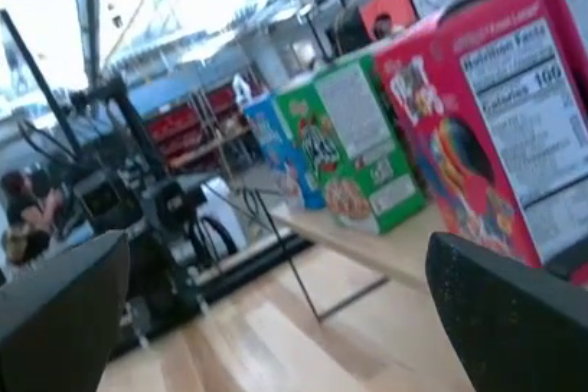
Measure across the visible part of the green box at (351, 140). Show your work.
Physical span: about 12.0 cm
Edges: (318, 72), (393, 226)
Span in pixels = sqrt((393 - 318)^2 + (226 - 72)^2) = 171 px
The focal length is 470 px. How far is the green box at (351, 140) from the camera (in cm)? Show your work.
Distance = focal length * physical span / span in pixels = 470 * 12.0 / 171 = 33.0 cm
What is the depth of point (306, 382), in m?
0.465
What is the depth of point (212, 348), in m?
0.625
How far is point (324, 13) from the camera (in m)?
3.941
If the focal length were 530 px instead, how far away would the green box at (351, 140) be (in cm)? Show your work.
Distance = focal length * physical span / span in pixels = 530 * 12.0 / 171 = 37.2 cm
